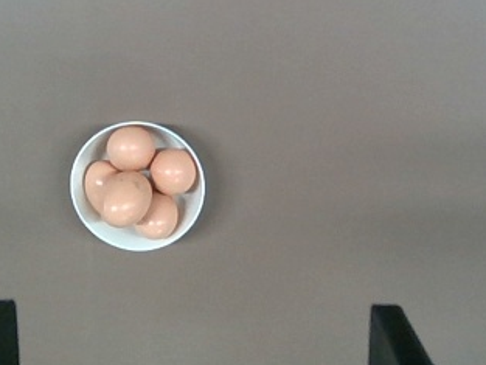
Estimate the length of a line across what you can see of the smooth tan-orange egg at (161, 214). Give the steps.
Physical span ≈ 4.1 cm
Edges: (148, 239), (171, 198)
Span in pixels = √((171 − 148)² + (239 − 198)²) = 47 px
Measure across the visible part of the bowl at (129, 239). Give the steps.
Physical span ≈ 12.0 cm
Edges: (70, 186), (204, 186)
Span in pixels = 204 − 70 = 134 px
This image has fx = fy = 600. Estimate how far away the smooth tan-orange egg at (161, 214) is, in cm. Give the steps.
Depth = focal length × physical span ÷ span in pixels = 600 × 4.1 ÷ 47 = 52.3 cm
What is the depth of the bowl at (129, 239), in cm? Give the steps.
Depth = focal length × physical span ÷ span in pixels = 600 × 12.0 ÷ 134 = 53.7 cm
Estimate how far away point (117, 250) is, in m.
0.591
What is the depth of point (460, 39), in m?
0.561
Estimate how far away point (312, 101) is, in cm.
56.8
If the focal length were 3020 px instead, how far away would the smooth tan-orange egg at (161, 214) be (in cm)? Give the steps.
Depth = focal length × physical span ÷ span in pixels = 3020 × 4.1 ÷ 47 = 263.4 cm
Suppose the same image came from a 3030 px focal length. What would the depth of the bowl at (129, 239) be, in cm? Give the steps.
Depth = focal length × physical span ÷ span in pixels = 3030 × 12.0 ÷ 134 = 271.3 cm
